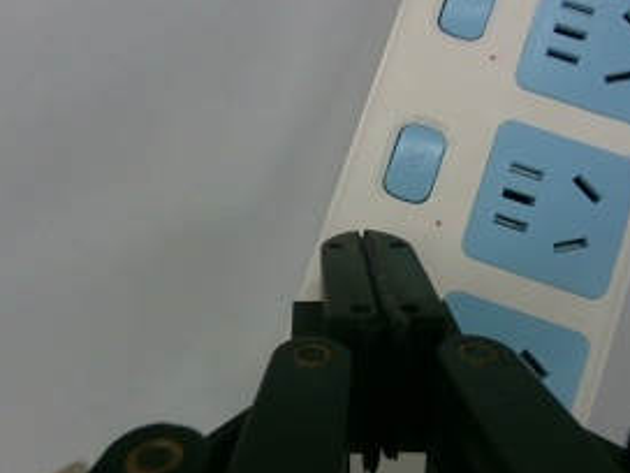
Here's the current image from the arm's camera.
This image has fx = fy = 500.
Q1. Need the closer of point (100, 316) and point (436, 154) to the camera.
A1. point (436, 154)

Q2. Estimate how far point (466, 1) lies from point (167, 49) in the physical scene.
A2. ~3.5 inches

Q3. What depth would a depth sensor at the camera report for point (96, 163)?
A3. ~6.0 inches

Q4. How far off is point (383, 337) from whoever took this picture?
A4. ~3.0 inches

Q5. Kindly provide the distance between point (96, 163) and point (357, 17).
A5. ~3.6 inches

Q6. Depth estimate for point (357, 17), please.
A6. ~6.0 inches

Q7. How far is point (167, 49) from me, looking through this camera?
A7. ~6.1 inches

